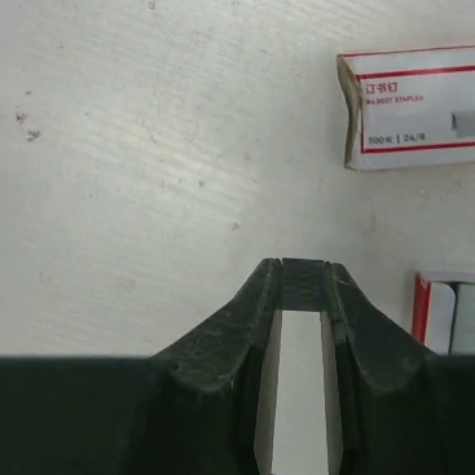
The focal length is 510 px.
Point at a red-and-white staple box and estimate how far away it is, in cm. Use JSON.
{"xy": [444, 122], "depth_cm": 17.1}
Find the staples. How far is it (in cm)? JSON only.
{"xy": [306, 284], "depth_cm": 14.6}
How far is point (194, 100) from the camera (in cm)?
18.2
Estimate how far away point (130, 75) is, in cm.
18.0
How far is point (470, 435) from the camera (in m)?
0.030
